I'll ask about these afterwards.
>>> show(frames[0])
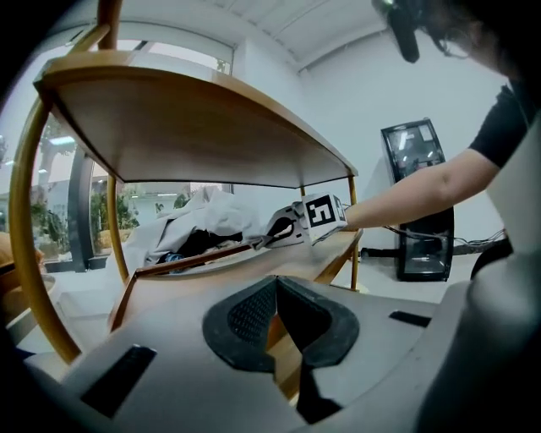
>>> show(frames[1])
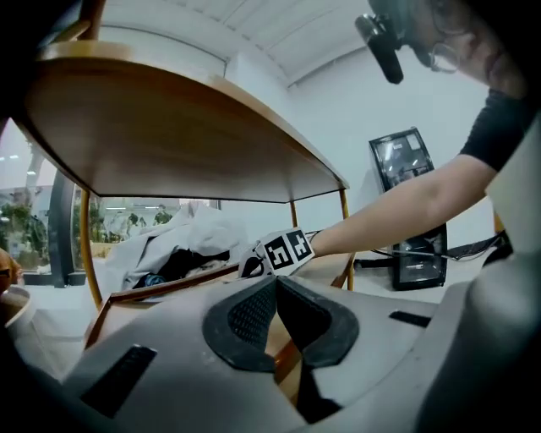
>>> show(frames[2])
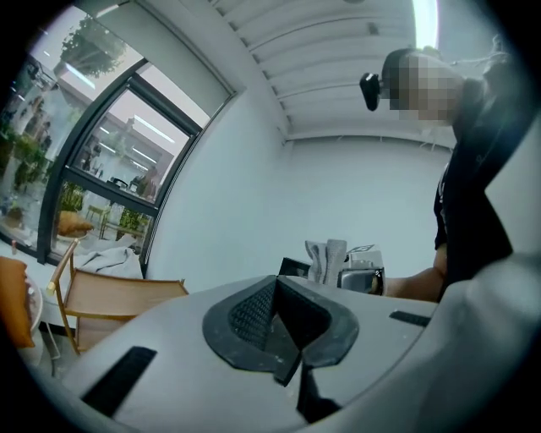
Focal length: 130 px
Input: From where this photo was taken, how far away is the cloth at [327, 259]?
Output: About 12.7 centimeters.
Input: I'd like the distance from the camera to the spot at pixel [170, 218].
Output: About 75.3 centimeters.
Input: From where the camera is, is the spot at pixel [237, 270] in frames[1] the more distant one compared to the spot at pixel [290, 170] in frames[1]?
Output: Yes.
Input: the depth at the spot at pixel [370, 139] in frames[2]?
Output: About 129.5 centimeters.
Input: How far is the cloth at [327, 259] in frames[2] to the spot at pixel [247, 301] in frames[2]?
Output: About 9.5 centimeters.
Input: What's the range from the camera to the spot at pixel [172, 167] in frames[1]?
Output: About 13.6 centimeters.
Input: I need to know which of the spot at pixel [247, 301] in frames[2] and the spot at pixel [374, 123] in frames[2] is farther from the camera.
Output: The spot at pixel [374, 123] in frames[2].
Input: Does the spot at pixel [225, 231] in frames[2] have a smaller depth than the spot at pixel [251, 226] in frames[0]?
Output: No.
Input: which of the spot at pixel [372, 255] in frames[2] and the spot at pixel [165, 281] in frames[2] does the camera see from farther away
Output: The spot at pixel [165, 281] in frames[2].
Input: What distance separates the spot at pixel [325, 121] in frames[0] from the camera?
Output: About 119.8 centimeters.
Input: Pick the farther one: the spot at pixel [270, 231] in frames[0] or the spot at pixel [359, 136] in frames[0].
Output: The spot at pixel [359, 136] in frames[0].
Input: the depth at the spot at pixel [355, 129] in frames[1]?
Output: About 105.4 centimeters.
